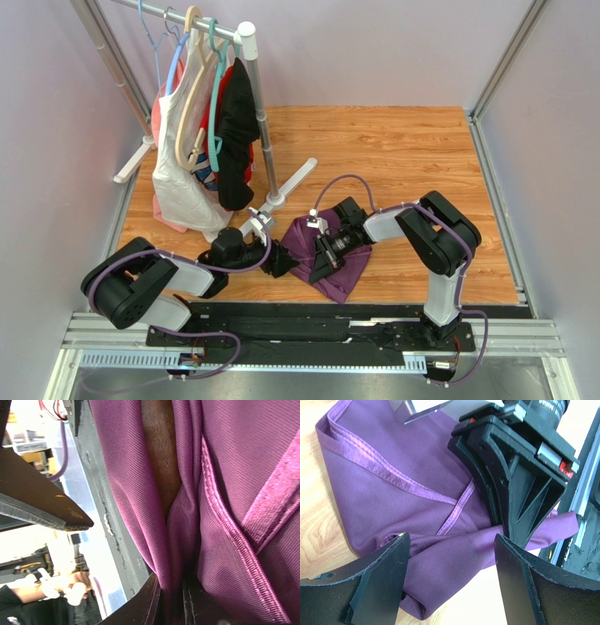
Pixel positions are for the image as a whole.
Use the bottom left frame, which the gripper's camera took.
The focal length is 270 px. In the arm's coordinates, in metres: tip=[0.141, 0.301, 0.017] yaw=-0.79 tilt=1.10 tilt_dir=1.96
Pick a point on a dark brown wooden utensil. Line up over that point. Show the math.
Dark brown wooden utensil: at (159, 453)
Going straight down, the gripper lands at: (190, 570)
Gap right in the picture ≈ 0.009 m (measured parallel to the ground, though from here the point appears left of the landing spot)
Gap up in the picture ≈ 0.069 m
Picture right, in the arm's axes = (cos(yaw), sin(yaw)) = (cos(-0.79), sin(-0.79)) = (0.704, -0.710)
Picture up, in the arm's axes = (-sin(yaw), cos(yaw)) = (0.710, 0.704)
Move = gap right · picture right + gap up · picture up = 0.009 · (0.704, -0.710) + 0.069 · (0.710, 0.704) = (0.055, 0.042) m
New position = tip + move = (0.141, 0.301) + (0.055, 0.042) = (0.196, 0.343) m
Distance to move = √(0.055² + 0.042²) = 0.069 m
Lined up before moving (within 0.02 m)? 0.069 ≥ 0.02, so no
